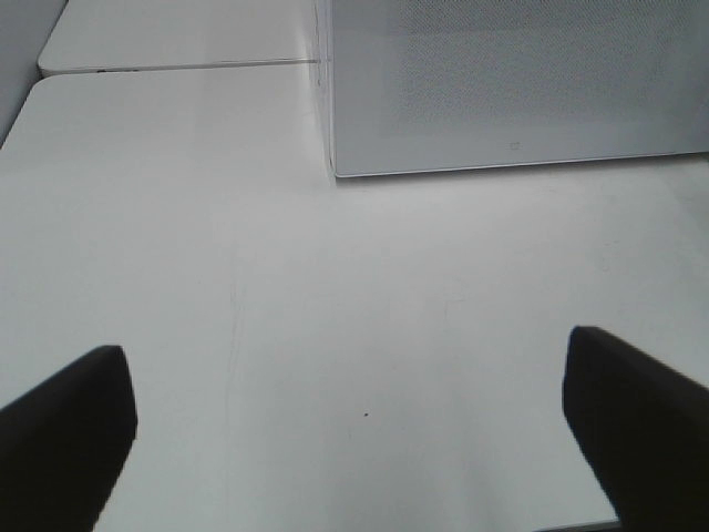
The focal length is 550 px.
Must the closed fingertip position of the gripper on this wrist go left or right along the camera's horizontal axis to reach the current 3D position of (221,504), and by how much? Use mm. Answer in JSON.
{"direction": "left", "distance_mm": 81}

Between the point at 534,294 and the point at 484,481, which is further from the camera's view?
the point at 534,294

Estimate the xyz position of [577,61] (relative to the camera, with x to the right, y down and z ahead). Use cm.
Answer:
(18.4, -14.7, 45.1)

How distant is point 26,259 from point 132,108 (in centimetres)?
22.2

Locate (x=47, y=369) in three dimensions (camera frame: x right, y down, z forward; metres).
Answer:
(-0.223, 0.093, 0.402)

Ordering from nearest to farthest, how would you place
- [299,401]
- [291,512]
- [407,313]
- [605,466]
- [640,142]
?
[605,466] → [291,512] → [299,401] → [407,313] → [640,142]

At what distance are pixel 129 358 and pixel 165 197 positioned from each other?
6.75 inches

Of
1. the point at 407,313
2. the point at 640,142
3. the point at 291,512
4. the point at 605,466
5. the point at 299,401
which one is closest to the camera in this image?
the point at 605,466

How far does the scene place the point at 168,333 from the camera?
42.3 centimetres

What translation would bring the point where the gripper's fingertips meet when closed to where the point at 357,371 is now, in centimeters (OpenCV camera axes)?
(0.4, 6.4, 28.0)

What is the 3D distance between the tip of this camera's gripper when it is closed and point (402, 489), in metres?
0.261

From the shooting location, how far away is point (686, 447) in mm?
83

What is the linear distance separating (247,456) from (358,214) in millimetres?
233

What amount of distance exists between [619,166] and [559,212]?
98mm

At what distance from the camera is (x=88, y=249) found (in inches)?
18.85

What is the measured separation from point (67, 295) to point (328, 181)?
0.249 m

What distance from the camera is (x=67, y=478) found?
9.5 cm

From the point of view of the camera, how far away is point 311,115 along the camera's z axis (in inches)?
23.95

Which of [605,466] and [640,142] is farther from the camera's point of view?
[640,142]

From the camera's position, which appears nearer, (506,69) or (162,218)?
(506,69)

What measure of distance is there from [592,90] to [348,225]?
0.241m

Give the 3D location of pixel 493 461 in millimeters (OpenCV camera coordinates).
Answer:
(92, 143, 359)

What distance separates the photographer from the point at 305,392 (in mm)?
391

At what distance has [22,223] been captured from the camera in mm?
500

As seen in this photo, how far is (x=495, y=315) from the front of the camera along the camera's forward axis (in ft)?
1.417

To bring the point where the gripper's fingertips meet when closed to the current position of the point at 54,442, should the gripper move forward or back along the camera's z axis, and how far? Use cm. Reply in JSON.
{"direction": "back", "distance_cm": 2.9}

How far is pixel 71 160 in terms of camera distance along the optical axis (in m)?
0.558
